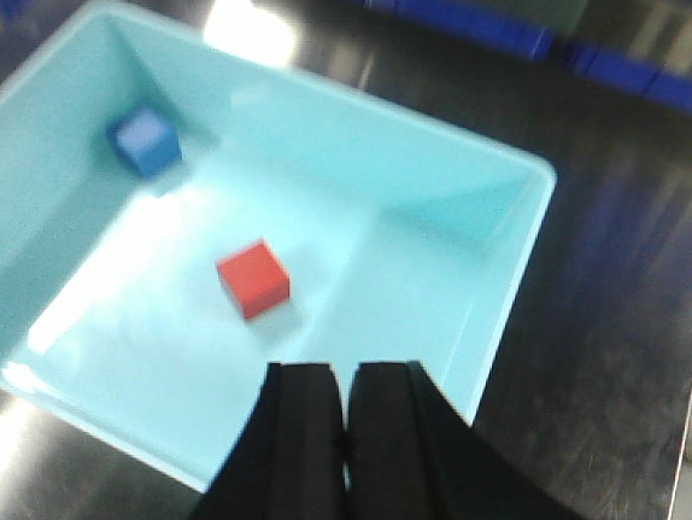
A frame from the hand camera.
Q1. Let me check the distance from the blue cube at pixel (144, 141) to point (75, 345). Give it in mm.
A1. around 149 millimetres

Q2. Distance from point (159, 246) to the red cube at pixel (252, 278)? Give it in mm.
A2. around 87 millimetres

Q3. What is the true 3D distance from point (98, 407) to point (399, 75)? Give it in mm.
A3. around 362 millimetres

Q4. If you stretched a string from point (99, 293) straight to point (103, 332), how long would it be? Give it in mm.
A4. around 28 millimetres

Q5. So how far away from us is the red cube at pixel (252, 278) in this picture? Give it in mm.
A5. around 377 millimetres

Q6. What is the depth value of point (99, 293)? Give it in mm.
A6. around 401 millimetres

Q7. Tell me the distance from the camera to the blue cube at pixel (144, 141). Give it in mm.
A7. around 426 millimetres

